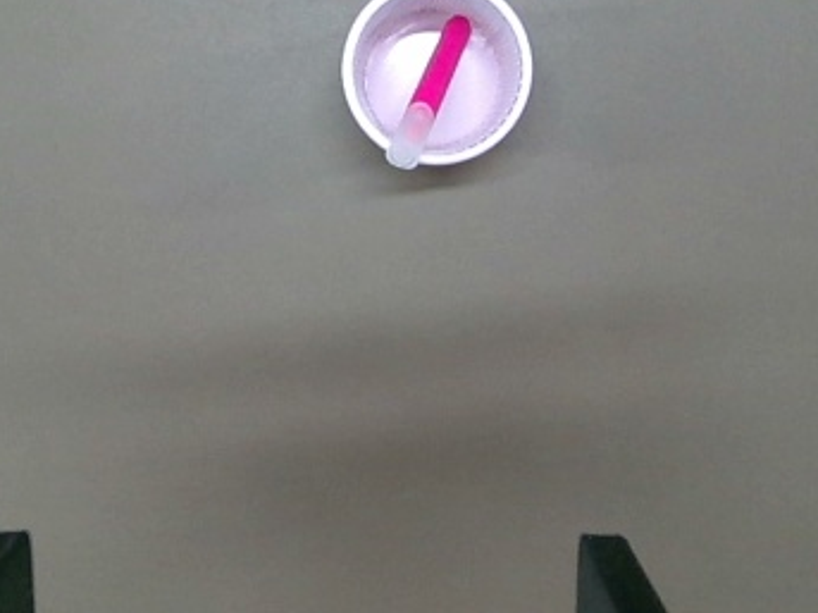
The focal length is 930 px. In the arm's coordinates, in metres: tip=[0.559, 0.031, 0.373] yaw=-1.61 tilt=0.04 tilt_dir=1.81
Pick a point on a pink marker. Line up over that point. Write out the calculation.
Pink marker: at (404, 149)
Going straight down, the gripper lands at: (378, 247)
Gap right in the image: about 0.016 m
Gap up in the image: about 0.060 m
Image right, in the arm's axes = (cos(yaw), sin(yaw)) = (cos(-1.61), sin(-1.61)) = (-0.039, -0.999)
Image up, in the arm's axes = (-sin(yaw), cos(yaw)) = (0.999, -0.039)
Move = gap right * image right + gap up * image up = 0.016 * (-0.039, -0.999) + 0.060 * (0.999, -0.039) = (0.059, -0.018) m
Goal = tip + move = (0.559, 0.031) + (0.059, -0.018) = (0.618, 0.013) m
Distance to move = sqrt(0.059^2 + (-0.018)^2) = 0.062 m
Lined up to begin with (within 0.02 m)? 0.062 >= 0.02, so no
